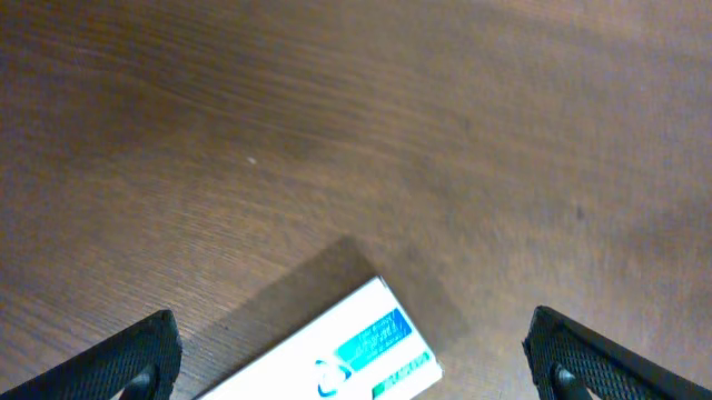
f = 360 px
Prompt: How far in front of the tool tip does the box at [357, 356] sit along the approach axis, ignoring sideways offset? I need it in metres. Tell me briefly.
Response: Looks like 0.046 metres.

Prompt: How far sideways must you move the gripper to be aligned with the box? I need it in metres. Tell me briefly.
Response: Best guess: 0.001 metres to the right.

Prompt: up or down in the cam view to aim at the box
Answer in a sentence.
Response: Move the hand down.

